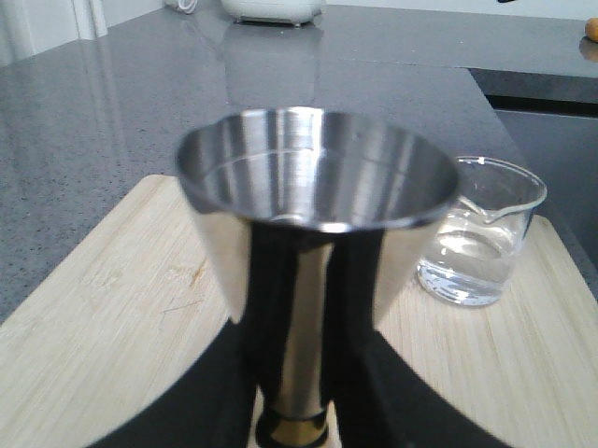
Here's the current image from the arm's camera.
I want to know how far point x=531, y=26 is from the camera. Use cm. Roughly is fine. 104 cm
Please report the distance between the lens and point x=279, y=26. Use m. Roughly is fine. 0.91 m
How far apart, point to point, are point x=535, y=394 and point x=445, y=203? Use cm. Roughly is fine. 15 cm
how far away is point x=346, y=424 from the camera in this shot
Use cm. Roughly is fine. 9 cm
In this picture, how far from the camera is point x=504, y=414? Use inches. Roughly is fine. 7 in
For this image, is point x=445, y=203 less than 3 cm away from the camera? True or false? False
